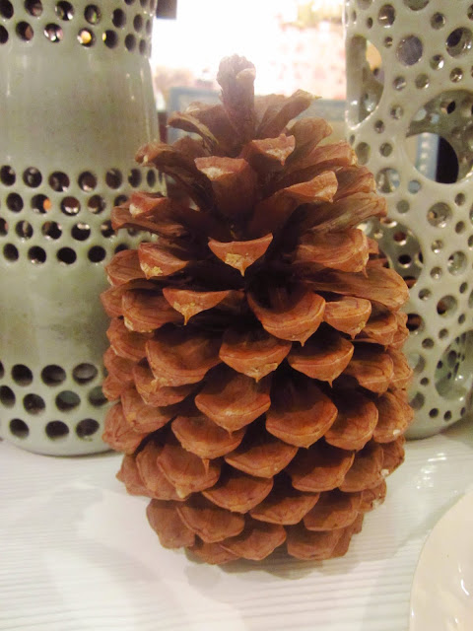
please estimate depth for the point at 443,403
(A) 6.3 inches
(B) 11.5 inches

(B)

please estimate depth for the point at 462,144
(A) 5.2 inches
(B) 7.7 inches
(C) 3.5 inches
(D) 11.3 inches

(D)

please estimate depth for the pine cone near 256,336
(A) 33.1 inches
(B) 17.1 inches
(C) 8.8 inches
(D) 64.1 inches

(C)

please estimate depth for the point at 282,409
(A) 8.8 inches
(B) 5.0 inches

(A)

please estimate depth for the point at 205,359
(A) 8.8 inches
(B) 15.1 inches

(A)

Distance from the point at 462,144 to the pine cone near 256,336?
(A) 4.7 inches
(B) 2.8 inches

(A)

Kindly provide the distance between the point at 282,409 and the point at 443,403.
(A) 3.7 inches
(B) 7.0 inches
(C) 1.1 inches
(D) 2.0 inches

(A)

